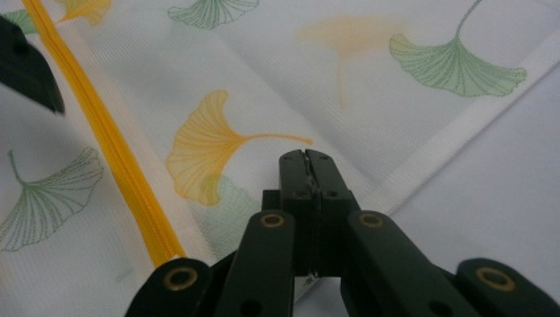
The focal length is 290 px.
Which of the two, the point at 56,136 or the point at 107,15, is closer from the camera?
the point at 56,136

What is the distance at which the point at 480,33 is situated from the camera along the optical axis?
0.426 feet

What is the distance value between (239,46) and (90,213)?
10.2 centimetres

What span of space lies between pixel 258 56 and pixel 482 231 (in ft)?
0.389

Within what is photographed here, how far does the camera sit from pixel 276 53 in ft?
0.463

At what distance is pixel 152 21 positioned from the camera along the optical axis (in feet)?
0.535

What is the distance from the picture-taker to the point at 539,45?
0.404 ft

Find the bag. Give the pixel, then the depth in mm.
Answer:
(264, 65), 139 mm

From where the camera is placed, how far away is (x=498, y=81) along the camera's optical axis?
11.8 cm

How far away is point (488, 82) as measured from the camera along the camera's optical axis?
0.118m

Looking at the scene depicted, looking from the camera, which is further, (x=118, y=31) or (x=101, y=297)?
(x=118, y=31)

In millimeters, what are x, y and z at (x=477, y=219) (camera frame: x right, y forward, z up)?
(69, 98, -21)

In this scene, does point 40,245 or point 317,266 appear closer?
point 317,266

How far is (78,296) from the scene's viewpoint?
0.102 meters

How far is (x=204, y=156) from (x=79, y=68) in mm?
95

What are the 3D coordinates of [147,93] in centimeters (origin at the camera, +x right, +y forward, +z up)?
(-6.4, 14.0, 3.2)

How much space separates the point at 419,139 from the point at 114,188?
0.126m

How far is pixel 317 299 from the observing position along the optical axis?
0.088 metres
